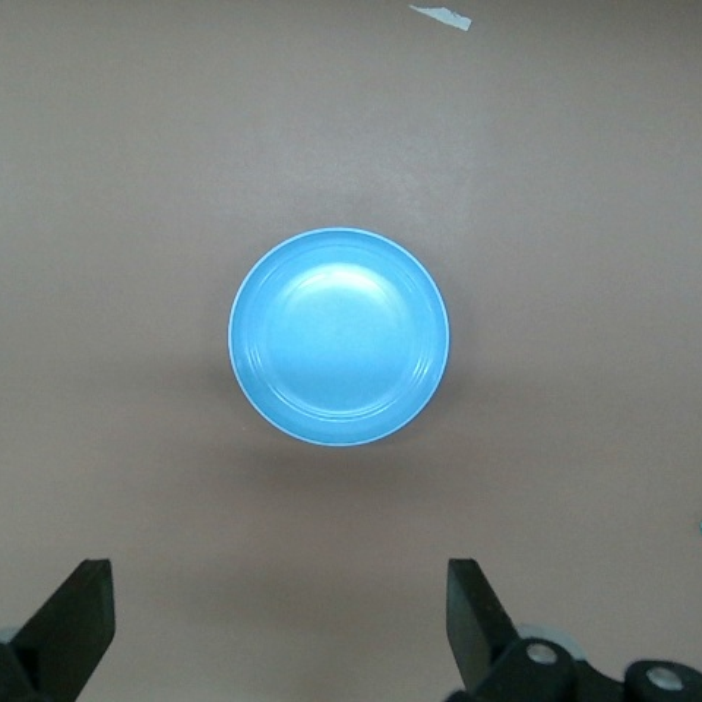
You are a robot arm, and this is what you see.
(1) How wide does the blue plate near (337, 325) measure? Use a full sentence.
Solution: The blue plate near (337, 325) is approximately 0.198 metres in width.
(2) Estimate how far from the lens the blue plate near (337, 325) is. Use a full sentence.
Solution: Seen from the camera, the blue plate near (337, 325) lies at a depth of 0.527 metres.
